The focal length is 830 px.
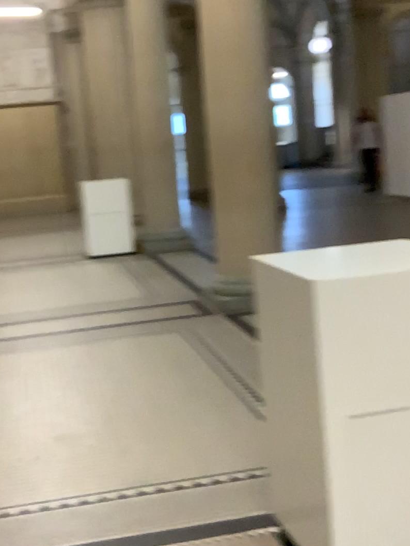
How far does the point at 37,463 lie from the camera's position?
12.7 feet

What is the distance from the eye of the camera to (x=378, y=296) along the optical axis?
249 cm

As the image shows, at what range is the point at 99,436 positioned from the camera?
13.6 feet

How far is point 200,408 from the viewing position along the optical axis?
4460 mm

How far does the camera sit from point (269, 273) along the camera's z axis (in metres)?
2.75

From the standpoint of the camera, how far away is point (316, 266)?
2.63 meters

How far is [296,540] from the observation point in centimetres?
284

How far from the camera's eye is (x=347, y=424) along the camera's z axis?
2539mm
